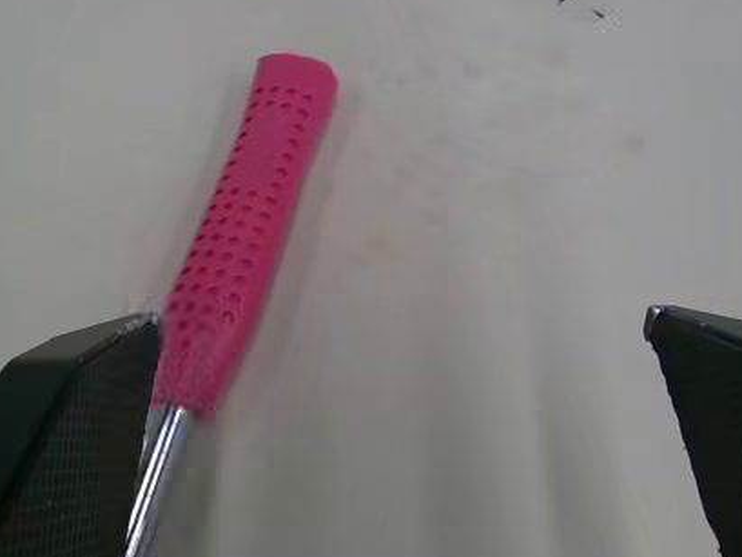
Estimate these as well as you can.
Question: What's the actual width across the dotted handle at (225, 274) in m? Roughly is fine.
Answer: 0.02 m

